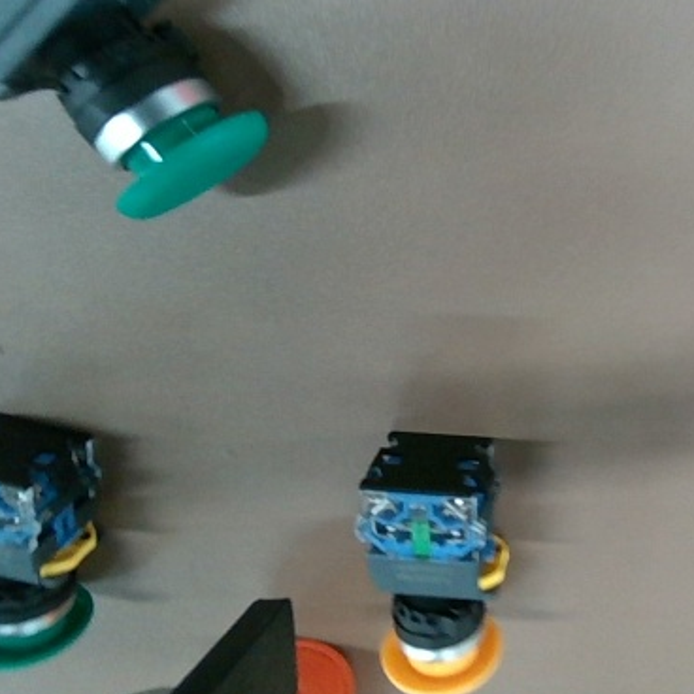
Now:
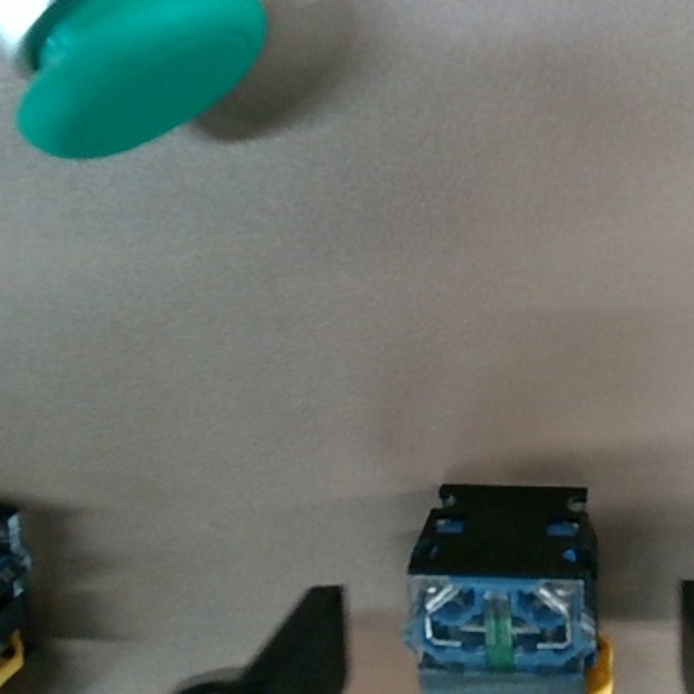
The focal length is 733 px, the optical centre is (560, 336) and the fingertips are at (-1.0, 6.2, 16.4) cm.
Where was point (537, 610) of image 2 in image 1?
[445, 517]
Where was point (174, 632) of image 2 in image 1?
[201, 528]
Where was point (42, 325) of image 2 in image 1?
[113, 310]
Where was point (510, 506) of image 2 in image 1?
[433, 447]
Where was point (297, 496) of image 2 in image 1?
[289, 434]
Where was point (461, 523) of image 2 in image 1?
[399, 458]
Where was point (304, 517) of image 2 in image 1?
[295, 449]
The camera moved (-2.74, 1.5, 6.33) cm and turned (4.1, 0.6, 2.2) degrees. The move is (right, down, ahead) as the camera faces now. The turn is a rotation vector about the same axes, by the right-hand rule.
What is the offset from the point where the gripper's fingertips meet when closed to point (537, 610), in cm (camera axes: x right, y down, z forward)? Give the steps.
Match in image 1: (445, 517)
Lens distortion: small
With the camera's turn undone = (445, 517) rotated by (-4.1, -0.6, -2.2) degrees = (443, 579)
Shift in x = 443 - 537 = -94 px
Pixels from centre = 443 - 560 = -117 px
Depth = (focal length * move right - pixels from centre * move ahead) / shift = (733 * (-2.74) - (-117) * 6.33) / (-94) = (-2008.42 - (-740.61)) / (-94) = -1267.81 / (-94) = 13.5 cm
Right of the camera = (x - centre x) * depth / focal length = (537 - 560) * 13.5 / 733 = -0.4 cm
Down from the camera = (y - centre y) * depth / focal length = (610 - 336) * 13.5 / 733 = 5.0 cm
From the fingertips = (right, down, depth) - fingertips = (-0.4, 5.0, 13.5) - (-1.0, 6.2, 16.4) = (0.6, -1.2, -2.9) cm
Between the fingers? maybe
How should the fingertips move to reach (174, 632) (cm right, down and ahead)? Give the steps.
Match in image 1: (201, 528)
Lens distortion: small
With the camera's turn undone = (201, 528) rotated by (-4.1, -0.6, -2.2) degrees = (192, 601)
Shift in y = 601 - 632 = -31 px
Pixels from centre = 601 - 336 = 265 px
Depth = (focal length * move down - pixels from centre * move ahead) / shift = (733 * 1.5 - 265 * 6.33) / (-31) = (1099.5 - 1677.45) / (-31) = -577.95 / (-31) = 18.6 cm
Right of the camera: about -9.9 cm
Down from the camera: about 7.6 cm
From the fingertips = (right, down, depth) - fingertips = (-9.9, 7.6, 18.6) - (-1.0, 6.2, 16.4) = (-8.9, 1.4, 2.2) cm
Between the fingers? no
